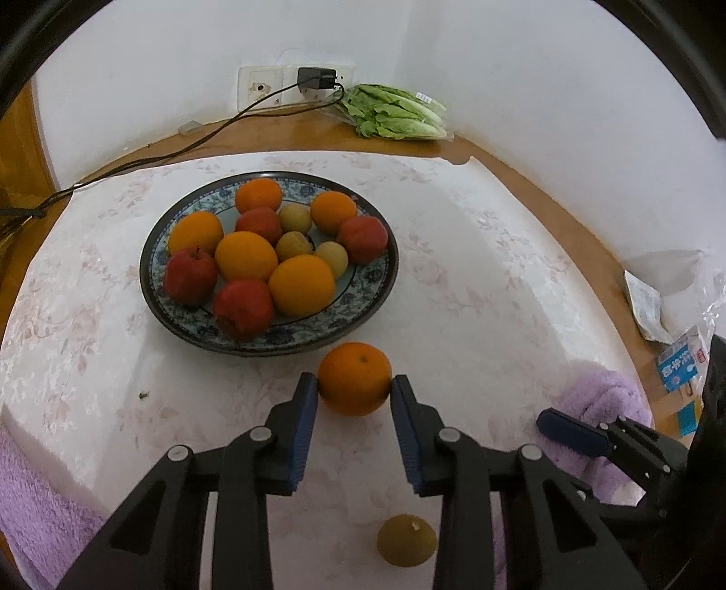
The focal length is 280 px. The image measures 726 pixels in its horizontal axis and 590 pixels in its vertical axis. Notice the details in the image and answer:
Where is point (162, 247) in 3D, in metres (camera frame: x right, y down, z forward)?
(-0.131, -0.044, 0.157)

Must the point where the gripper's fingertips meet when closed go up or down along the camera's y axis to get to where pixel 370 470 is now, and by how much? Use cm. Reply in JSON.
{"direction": "down", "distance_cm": 4.4}

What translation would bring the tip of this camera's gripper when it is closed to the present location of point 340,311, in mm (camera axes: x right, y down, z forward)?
(-6, -34, 30)

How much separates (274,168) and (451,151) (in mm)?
330

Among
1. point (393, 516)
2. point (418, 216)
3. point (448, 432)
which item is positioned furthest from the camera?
point (418, 216)

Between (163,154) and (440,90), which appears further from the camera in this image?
(440,90)

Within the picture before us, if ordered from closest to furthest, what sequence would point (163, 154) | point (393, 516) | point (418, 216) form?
point (393, 516), point (418, 216), point (163, 154)

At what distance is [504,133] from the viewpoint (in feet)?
1.46

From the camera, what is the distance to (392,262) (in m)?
0.18

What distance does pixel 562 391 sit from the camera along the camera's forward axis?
0.17 m

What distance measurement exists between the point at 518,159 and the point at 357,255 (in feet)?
1.79

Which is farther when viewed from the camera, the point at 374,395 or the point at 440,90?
the point at 440,90

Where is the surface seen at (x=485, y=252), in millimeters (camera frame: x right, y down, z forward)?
(127, -55, 238)

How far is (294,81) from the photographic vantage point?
38.1 centimetres

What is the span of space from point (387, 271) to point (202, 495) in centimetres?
15.5

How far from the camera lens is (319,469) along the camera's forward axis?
4.59 inches

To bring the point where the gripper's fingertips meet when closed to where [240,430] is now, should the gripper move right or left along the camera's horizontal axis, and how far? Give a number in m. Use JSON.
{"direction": "left", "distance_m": 0.054}

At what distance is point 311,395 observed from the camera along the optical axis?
4.13 inches

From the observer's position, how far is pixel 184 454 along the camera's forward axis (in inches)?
2.54

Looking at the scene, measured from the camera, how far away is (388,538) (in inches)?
3.44

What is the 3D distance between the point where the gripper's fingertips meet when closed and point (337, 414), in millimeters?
19

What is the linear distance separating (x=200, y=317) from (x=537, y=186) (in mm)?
646

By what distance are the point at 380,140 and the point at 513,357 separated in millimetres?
363

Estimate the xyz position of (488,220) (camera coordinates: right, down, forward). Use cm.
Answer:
(15.4, -10.1, 27.4)

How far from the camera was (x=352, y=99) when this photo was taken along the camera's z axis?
1.185 ft

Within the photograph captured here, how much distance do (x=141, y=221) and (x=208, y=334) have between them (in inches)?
6.06
